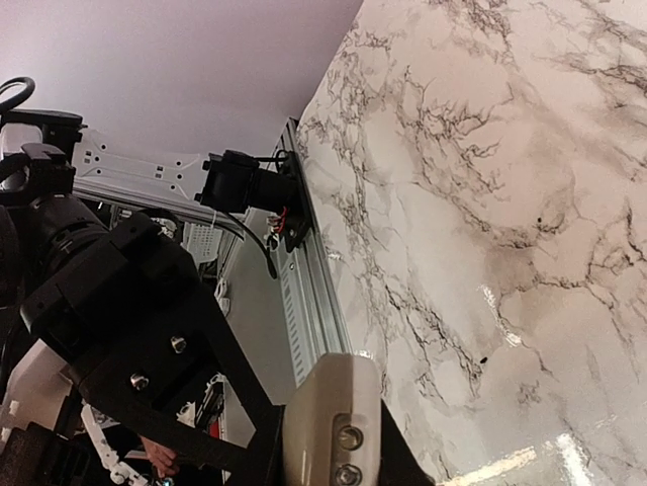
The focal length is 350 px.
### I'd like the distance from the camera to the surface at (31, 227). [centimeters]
14.9 centimeters

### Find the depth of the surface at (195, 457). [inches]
3.8 inches

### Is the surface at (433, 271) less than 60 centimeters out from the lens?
Yes

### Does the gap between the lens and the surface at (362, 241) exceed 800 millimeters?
No

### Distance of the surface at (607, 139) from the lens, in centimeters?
13.8 centimeters

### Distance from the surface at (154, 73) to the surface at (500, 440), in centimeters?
71.4 centimeters

